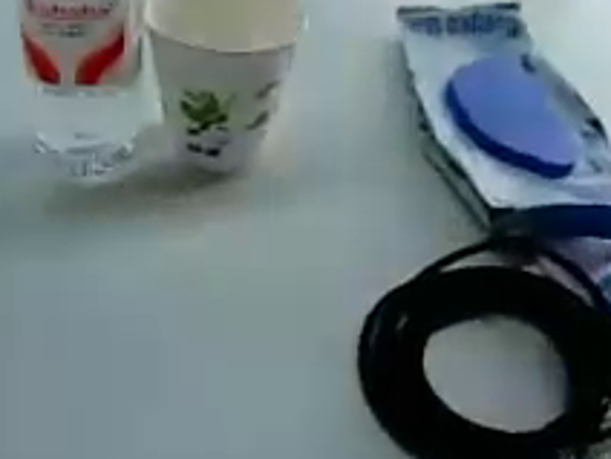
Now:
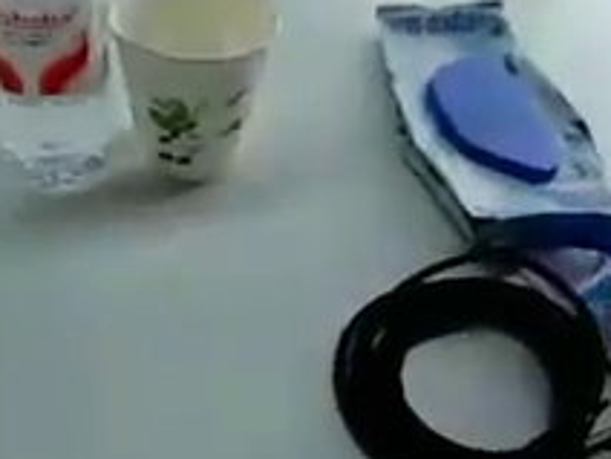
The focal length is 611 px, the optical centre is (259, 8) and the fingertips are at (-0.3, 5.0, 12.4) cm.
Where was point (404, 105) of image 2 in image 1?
[426, 102]
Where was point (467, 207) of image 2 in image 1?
[486, 199]
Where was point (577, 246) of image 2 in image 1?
[593, 236]
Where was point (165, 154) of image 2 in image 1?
[194, 146]
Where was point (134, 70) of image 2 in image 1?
[165, 64]
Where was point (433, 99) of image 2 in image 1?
[453, 97]
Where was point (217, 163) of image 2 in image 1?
[244, 155]
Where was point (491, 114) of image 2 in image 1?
[509, 111]
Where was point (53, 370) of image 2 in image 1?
[79, 357]
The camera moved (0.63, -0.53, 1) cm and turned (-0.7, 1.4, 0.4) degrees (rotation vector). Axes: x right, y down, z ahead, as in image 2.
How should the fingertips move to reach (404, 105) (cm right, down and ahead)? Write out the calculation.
In image 1: (426, 102)
Lens distortion: small
Corrected for the turn = (426, 102) rotated by (0.7, -1.4, -0.4) degrees = (410, 93)
Disparity in y = 93 - 105 = -12 px
Pixels from centre = 93 - 8 = 85 px
Depth = (focal length * move down - pixels from centre * move ahead) / disparity = (611 * (-0.53) - 85 * 1) / (-12) = (-323.83 - 85) / (-12) = -408.83 / (-12) = 34.1 cm
Right of the camera ≈ 8.3 cm
Down from the camera ≈ 5.5 cm
From the fingertips = (right, down, depth) - fingertips = (8.3, 5.5, 34.1) - (-0.3, 5.0, 12.4) = (8.6, 0.5, 21.7) cm
Between the fingers? no
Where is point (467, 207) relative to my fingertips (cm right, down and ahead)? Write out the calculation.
In image 1: (486, 199)
Lens distortion: large, but it has little effect on this depth
Corrected for the turn = (486, 199) rotated by (0.7, -1.4, -0.4) degrees = (470, 188)
Disparity in y = 188 - 207 = -19 px
Pixels from centre = 188 - 8 = 180 px
Depth = (focal length * move down - pixels from centre * move ahead) / disparity = (611 * (-0.53) - 180 * 1) / (-19) = (-323.83 - 180) / (-19) = -503.83 / (-19) = 26.5 cm
Right of the camera ≈ 9.8 cm
Down from the camera ≈ 9.3 cm
From the fingertips = (right, down, depth) - fingertips = (9.8, 9.3, 26.5) - (-0.3, 5.0, 12.4) = (10.1, 4.3, 14.1) cm
Between the fingers? no
